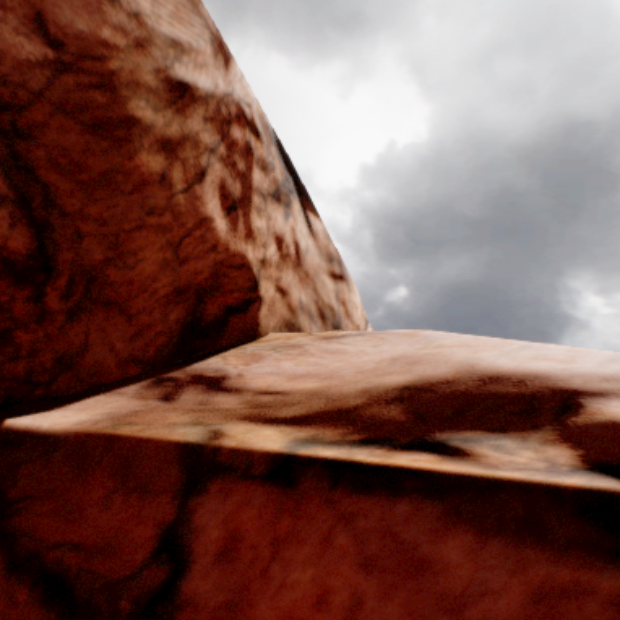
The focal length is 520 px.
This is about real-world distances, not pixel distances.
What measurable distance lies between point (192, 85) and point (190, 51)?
1.49 ft

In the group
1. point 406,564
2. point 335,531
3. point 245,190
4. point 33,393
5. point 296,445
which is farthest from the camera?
point 245,190

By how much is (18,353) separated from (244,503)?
361 centimetres

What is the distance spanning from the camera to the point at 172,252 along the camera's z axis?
659cm

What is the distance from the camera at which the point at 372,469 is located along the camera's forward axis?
3.14 metres

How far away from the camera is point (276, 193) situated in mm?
8447

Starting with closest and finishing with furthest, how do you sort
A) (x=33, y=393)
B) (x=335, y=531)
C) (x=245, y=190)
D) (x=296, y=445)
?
(x=335, y=531)
(x=296, y=445)
(x=33, y=393)
(x=245, y=190)

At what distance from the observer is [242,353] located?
21.9 feet

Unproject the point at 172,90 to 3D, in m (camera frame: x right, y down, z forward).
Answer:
(-1.78, -2.80, 6.57)

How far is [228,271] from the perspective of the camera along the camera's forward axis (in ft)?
23.2

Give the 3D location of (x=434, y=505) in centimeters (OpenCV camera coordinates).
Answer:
(65, 107, 289)

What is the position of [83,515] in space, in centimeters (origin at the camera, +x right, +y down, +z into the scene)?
(-174, 157, 373)

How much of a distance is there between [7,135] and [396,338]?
16.0 feet

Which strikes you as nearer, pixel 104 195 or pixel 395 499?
pixel 395 499

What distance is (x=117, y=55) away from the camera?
595 centimetres

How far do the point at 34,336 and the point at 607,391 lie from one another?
5.35 m

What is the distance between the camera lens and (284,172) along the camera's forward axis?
881cm

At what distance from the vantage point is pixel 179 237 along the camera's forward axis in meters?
6.66

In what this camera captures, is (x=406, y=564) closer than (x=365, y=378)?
Yes

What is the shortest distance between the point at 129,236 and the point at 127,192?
52 cm

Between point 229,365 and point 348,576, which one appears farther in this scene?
point 229,365

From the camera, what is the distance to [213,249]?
6985mm

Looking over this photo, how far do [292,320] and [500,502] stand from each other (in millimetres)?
5434
